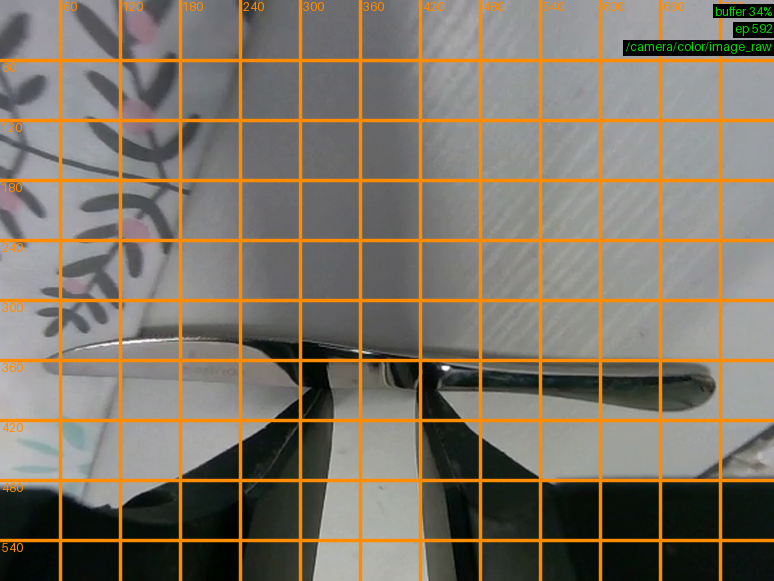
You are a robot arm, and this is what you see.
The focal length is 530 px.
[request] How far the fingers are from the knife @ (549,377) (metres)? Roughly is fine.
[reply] Close to 0.05 m.
